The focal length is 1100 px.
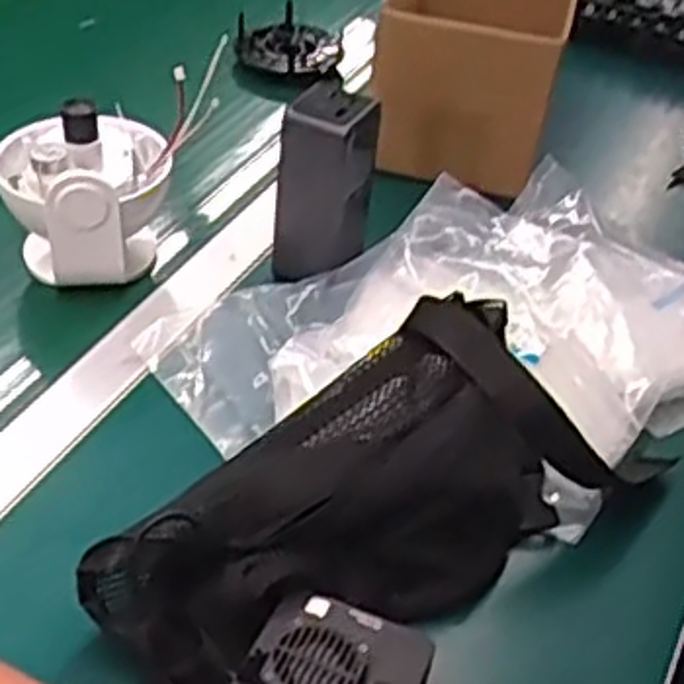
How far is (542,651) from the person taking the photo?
568 millimetres

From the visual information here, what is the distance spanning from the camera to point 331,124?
0.66 metres

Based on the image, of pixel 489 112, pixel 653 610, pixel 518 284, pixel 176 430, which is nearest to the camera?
pixel 653 610

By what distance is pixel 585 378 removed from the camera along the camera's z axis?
670 mm

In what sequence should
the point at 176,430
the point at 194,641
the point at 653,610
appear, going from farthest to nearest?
the point at 176,430 > the point at 653,610 > the point at 194,641

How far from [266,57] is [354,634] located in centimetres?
60.0

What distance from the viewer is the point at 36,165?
2.229 ft

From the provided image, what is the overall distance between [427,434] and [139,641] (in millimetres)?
173

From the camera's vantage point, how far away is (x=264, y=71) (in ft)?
3.17

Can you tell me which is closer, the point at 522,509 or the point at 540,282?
the point at 522,509

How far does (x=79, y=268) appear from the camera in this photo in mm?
698

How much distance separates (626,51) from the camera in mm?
1012

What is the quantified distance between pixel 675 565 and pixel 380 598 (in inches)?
6.51

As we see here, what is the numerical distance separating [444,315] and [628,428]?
0.471 ft

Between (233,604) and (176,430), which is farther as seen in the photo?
(176,430)

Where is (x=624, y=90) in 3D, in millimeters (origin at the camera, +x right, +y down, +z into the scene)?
(252, -224, 1012)

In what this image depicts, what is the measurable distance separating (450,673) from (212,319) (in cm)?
26.3

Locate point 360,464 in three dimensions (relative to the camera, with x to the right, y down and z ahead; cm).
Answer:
(0.9, 6.1, 54.3)

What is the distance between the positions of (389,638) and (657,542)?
0.18m

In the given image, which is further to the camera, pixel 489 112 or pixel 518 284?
pixel 489 112

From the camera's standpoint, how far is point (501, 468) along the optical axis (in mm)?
583

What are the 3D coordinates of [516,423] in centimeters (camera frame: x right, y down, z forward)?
(9.2, 4.3, 58.0)

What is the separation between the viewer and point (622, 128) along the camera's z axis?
38.75 inches
